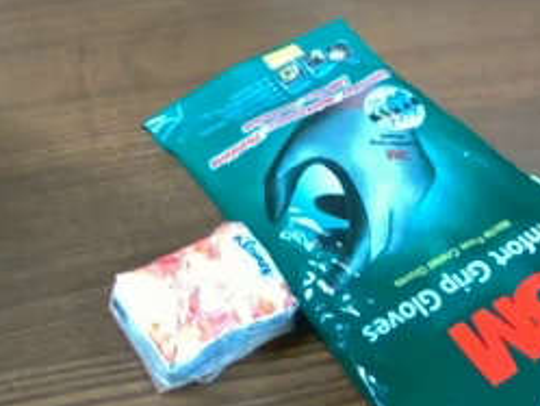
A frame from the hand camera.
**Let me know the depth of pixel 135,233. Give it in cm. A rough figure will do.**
36

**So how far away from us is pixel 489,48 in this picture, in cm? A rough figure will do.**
50

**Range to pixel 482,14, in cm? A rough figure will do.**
53

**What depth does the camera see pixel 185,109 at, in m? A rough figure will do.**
0.41

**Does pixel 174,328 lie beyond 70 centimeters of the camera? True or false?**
false

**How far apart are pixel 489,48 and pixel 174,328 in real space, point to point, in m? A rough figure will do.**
0.32

